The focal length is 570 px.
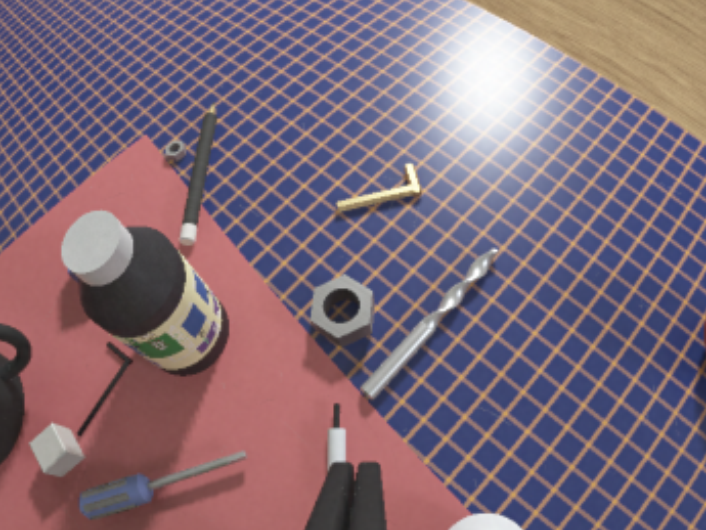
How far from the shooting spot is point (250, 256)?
344 mm

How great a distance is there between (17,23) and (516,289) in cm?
57.8

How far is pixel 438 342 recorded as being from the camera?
306mm

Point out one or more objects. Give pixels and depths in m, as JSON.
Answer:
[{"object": "hex key", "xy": [385, 195], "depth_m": 0.344}, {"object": "screwdriver", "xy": [140, 488], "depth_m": 0.271}, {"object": "plug", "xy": [336, 440], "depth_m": 0.279}, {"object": "nut", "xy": [330, 299], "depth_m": 0.315}, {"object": "bottle", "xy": [146, 293], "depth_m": 0.240}]

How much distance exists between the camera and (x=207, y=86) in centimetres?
41.5

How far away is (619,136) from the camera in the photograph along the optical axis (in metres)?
0.354

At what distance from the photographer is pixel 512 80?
15.13 inches

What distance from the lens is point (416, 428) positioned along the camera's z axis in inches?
11.29

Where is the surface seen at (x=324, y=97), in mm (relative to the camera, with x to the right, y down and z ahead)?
(-21, -121, 395)

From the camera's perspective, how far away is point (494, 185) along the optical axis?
0.346 meters

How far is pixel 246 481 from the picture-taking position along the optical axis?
283mm

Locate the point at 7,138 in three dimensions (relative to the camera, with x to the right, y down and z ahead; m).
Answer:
(-0.305, -0.112, 0.427)
